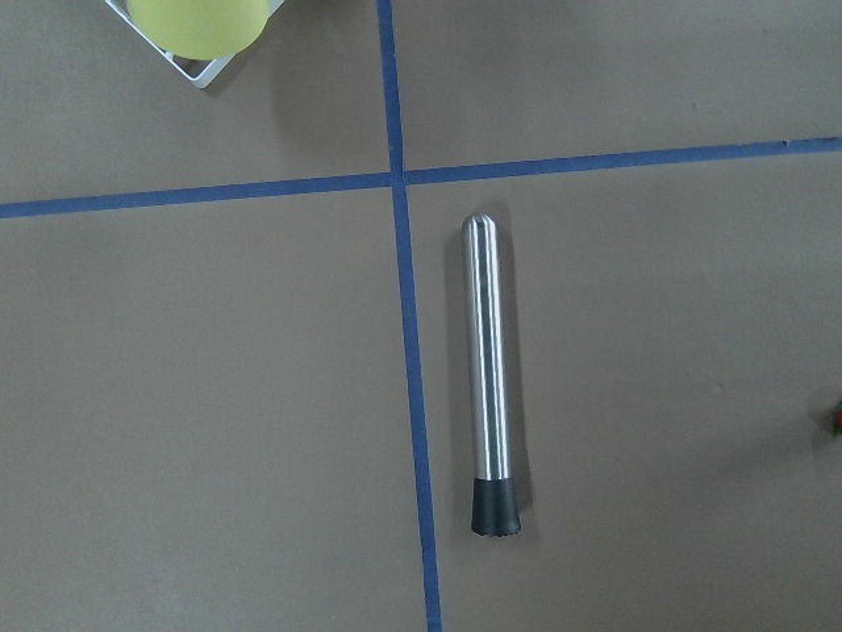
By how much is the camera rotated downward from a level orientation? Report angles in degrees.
89

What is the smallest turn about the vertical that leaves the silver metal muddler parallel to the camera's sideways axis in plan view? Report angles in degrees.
89

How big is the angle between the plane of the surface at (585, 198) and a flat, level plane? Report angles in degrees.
0

